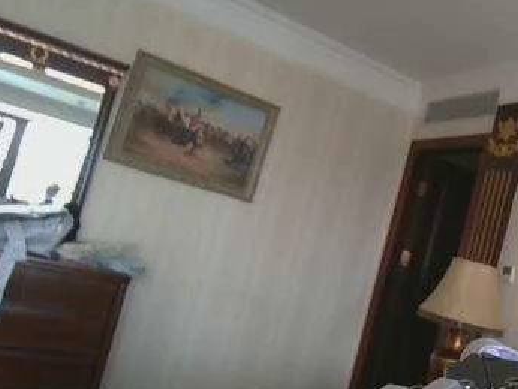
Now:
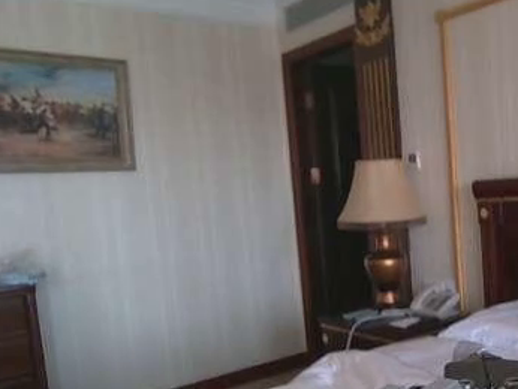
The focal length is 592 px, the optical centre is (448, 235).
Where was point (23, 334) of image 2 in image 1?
[103, 318]
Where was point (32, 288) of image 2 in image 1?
[128, 278]
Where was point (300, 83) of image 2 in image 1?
[419, 170]
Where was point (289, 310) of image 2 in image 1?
[337, 377]
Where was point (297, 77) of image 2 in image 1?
[418, 164]
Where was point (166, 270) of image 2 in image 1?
[242, 301]
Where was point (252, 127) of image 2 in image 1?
[363, 197]
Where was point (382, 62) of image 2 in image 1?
[505, 174]
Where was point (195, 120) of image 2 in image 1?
[317, 175]
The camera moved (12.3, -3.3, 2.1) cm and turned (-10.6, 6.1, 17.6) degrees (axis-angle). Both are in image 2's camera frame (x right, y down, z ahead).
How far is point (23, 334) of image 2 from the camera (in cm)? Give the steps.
In image 1: (103, 318)
Lens distortion: too large to triangulate
Depth ≈ 260.7 cm
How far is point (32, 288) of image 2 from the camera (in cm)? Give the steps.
In image 1: (128, 278)
Lens distortion: too large to triangulate
Depth ≈ 262.6 cm
